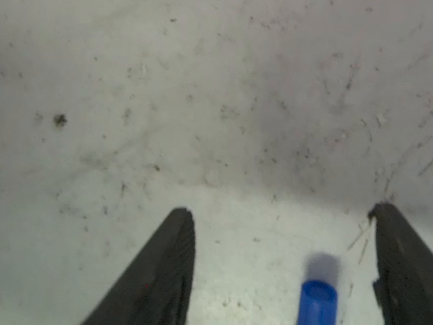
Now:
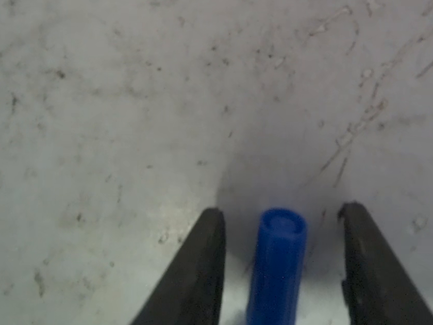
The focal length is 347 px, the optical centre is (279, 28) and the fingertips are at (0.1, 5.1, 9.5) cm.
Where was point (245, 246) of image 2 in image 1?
[289, 311]
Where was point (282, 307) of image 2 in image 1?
out of view
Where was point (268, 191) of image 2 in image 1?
[307, 265]
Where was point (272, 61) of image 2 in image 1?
[308, 161]
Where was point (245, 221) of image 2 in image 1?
[289, 289]
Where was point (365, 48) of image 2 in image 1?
[377, 152]
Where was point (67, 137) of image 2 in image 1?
[158, 216]
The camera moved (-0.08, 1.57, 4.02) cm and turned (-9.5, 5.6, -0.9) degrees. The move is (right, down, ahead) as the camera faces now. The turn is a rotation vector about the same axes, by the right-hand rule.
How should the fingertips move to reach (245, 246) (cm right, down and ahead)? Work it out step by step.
In image 1: (289, 311)
Lens distortion: small, but non-square pixels can throw off triangulation
Depth by eye ≈ 9.9 cm
Right of the camera ≈ -1.0 cm
Down from the camera ≈ 5.8 cm
Offset = (right, down, depth) - fingertips = (-1.0, 5.8, 9.9) - (0.1, 5.1, 9.5) = (-1.1, 0.7, 0.4) cm
Between the fingers? yes
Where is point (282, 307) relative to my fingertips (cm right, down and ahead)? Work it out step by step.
In image 1: out of view, so can't triangulate
Depth by eye ≈ 8.9 cm
Right of the camera ≈ 0.1 cm
Down from the camera ≈ 6.7 cm
Offset = (right, down, depth) - fingertips = (0.1, 6.7, 8.9) - (0.1, 5.1, 9.5) = (0.0, 1.6, -0.6) cm
Between the fingers? maybe
